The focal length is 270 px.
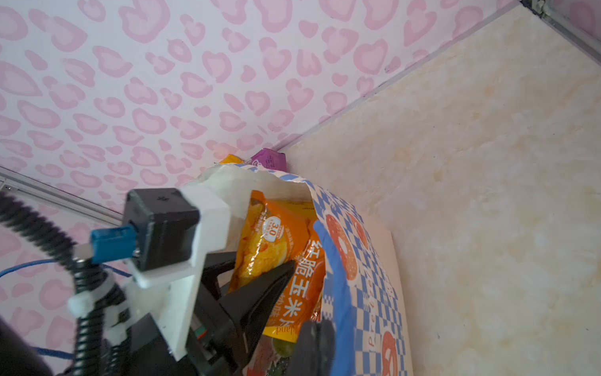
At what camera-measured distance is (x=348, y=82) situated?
0.595 m

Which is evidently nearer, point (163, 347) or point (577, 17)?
point (163, 347)

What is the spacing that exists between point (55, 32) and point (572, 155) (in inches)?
33.01

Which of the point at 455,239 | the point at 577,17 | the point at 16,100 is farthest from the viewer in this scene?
the point at 16,100

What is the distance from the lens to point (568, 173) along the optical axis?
0.312 metres

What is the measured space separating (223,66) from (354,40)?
0.274m

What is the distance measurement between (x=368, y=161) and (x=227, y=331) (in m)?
0.405

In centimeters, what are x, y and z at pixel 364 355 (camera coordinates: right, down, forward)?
(3.7, 9.1, 15.4)

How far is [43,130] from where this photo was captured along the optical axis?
654mm

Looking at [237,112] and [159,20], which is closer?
[159,20]

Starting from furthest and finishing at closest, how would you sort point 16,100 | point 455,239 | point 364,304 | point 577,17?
point 16,100
point 577,17
point 455,239
point 364,304

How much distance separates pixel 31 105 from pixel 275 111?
0.524 m

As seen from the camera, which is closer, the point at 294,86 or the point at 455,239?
the point at 455,239

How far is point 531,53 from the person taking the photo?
40.2 centimetres

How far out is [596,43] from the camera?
0.395m

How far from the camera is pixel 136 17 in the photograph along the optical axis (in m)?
0.487

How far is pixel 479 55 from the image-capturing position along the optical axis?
459mm

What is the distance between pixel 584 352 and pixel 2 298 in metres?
1.070

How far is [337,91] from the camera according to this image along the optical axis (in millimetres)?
611

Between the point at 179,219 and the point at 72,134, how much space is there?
74.2cm

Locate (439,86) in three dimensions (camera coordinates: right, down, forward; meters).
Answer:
(0.262, -0.177, 0.483)

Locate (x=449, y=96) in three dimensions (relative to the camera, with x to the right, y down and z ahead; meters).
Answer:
(0.269, -0.154, 0.461)

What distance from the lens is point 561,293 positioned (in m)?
0.274
